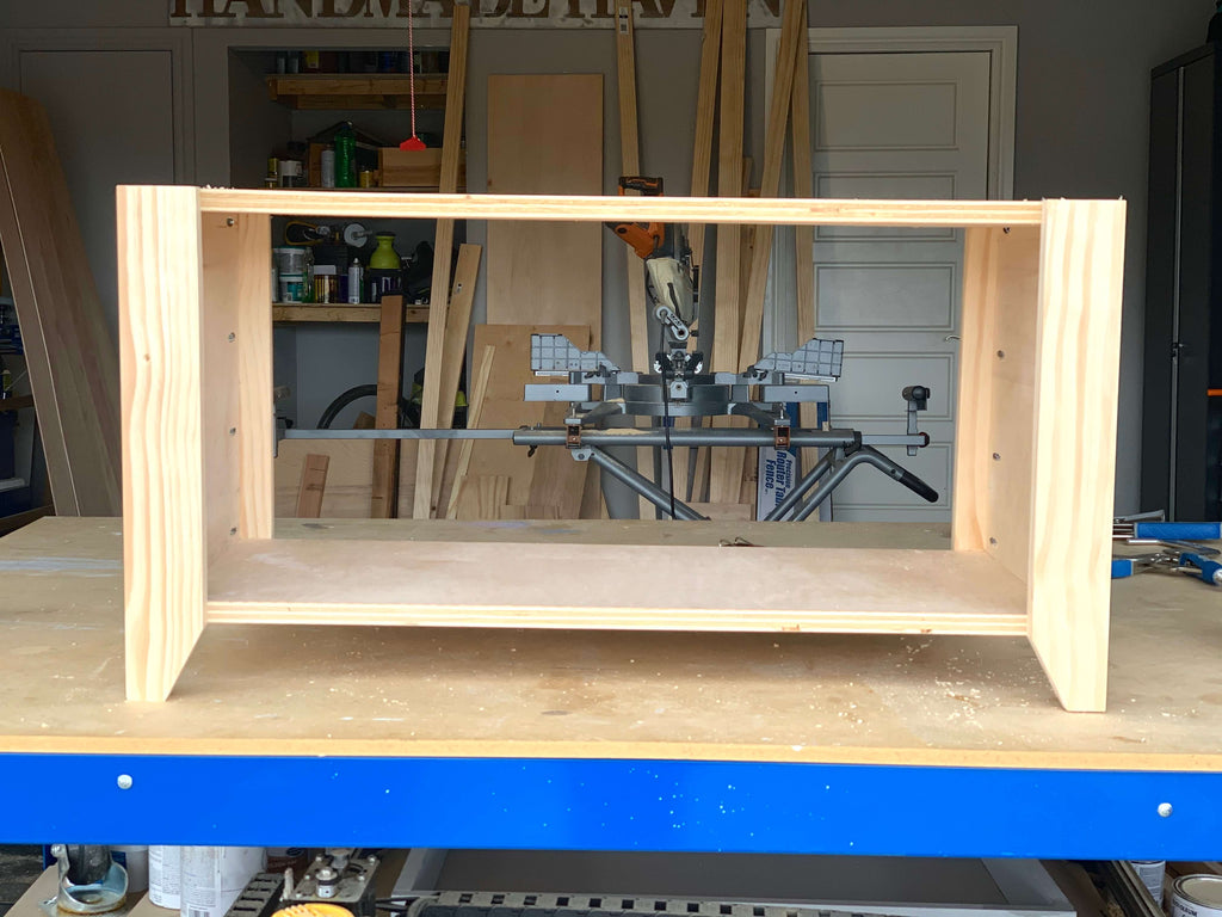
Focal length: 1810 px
Please tell me how long the wooden top rail near (633, 207) is. Report lengths in centimeters. Answer in JSON.

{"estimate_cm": 69}

Longest visible extent of the plywood bottom shelf near (604, 576), in centimeters? Answer in JSON.

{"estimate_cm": 72}

